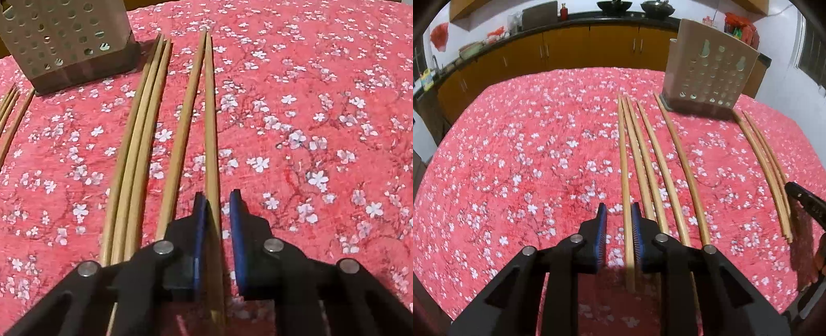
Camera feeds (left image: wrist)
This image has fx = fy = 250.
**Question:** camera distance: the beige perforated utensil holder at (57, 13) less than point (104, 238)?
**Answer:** No

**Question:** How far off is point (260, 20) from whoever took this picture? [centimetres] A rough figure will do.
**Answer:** 24

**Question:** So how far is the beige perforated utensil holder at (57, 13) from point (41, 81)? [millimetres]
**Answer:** 86

